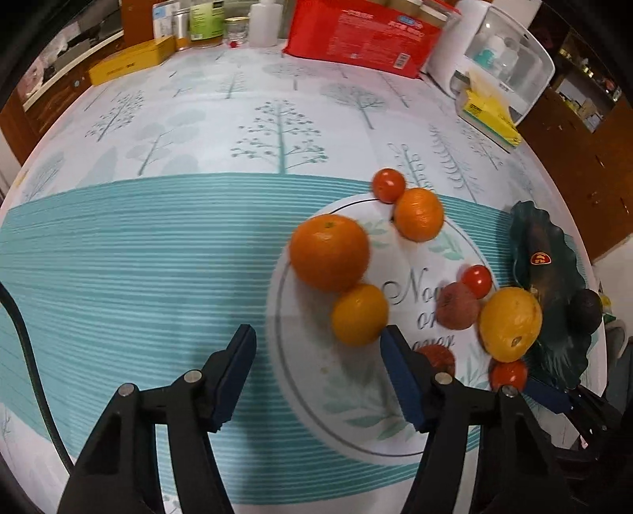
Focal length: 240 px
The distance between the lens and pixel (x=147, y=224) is 5.6 in.
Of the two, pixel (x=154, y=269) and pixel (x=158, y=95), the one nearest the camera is pixel (x=154, y=269).
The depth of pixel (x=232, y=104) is 8.4 in.
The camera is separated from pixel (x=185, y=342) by 4.7 in.
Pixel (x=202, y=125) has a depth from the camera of 7.6 in.
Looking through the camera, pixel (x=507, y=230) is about 8.6 in away.
